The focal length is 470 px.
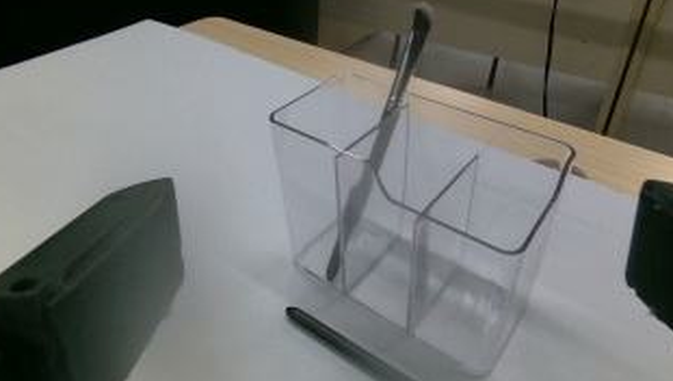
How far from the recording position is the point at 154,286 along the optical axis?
0.078 m

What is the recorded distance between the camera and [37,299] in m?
0.054

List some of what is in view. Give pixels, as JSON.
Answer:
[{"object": "clear plastic divided holder", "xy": [423, 230]}]

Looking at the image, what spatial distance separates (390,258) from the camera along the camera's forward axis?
0.711 feet

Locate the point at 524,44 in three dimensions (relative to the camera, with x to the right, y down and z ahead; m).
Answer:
(0.581, -0.450, 1.396)

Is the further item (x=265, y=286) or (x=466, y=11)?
(x=466, y=11)

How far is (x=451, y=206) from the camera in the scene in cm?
22.1

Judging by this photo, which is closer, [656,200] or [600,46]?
[656,200]

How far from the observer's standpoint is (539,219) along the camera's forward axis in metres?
0.181

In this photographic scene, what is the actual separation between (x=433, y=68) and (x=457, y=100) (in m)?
1.604

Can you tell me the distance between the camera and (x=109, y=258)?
2.55 inches

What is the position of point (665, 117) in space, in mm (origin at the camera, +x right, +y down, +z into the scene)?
(1139, -249, 1550)

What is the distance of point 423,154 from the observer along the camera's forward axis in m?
0.251

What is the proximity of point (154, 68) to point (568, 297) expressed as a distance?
45.0 cm

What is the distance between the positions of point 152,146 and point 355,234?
237 millimetres

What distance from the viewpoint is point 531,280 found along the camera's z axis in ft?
0.727

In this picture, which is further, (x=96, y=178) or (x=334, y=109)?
(x=96, y=178)

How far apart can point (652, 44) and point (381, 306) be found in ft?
4.383
